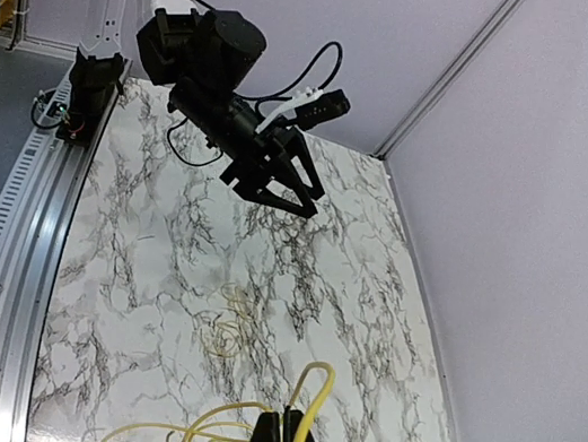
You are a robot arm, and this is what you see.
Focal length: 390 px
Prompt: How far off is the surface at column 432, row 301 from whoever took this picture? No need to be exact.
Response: 0.82 meters

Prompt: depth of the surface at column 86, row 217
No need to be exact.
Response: 0.54 meters

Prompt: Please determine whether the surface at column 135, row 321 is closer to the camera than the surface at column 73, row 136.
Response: yes

